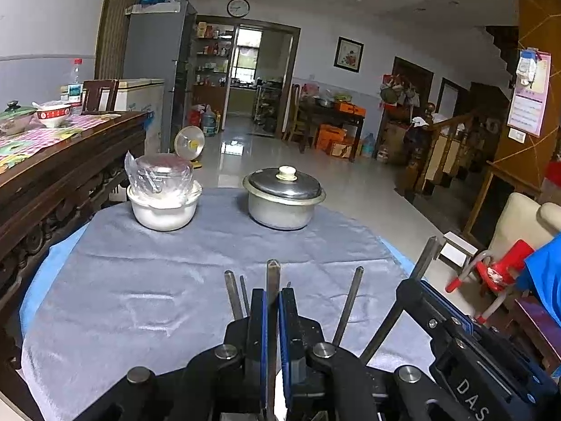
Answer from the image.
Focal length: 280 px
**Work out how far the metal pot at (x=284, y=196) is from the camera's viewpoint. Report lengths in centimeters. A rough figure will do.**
Around 66 cm.

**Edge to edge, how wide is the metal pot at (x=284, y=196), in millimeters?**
Around 199 mm across.

